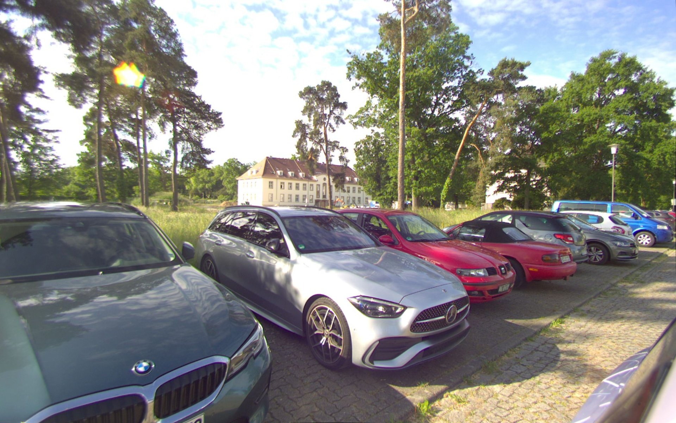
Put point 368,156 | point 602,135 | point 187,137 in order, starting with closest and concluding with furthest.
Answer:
point 187,137
point 602,135
point 368,156

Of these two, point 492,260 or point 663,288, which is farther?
point 663,288

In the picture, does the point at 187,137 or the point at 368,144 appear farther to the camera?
the point at 368,144

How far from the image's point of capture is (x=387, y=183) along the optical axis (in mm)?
71979

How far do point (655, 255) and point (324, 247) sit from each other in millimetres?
13999

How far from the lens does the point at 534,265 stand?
6425mm

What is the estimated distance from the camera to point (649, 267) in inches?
378

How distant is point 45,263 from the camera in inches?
131

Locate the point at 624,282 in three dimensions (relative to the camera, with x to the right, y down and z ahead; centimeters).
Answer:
(629, 157, 757)

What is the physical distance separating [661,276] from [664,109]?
67.4m

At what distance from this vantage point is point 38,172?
78.2m

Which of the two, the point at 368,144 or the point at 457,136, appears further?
the point at 368,144

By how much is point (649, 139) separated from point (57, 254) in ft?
234

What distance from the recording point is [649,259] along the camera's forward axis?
36.2ft

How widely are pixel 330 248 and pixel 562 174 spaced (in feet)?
203

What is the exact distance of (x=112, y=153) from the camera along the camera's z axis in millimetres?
48326

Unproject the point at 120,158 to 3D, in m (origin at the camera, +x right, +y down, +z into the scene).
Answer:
(-29.41, -6.56, 48.35)

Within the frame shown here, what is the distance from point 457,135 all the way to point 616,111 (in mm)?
24917

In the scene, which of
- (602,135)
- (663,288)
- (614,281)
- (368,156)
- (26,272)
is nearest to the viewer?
(26,272)

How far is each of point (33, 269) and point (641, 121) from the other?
7309 centimetres

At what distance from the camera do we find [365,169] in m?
73.8

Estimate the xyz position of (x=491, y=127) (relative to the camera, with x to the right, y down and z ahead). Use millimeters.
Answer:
(20356, -9857, 44930)

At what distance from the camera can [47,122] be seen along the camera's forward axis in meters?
43.0
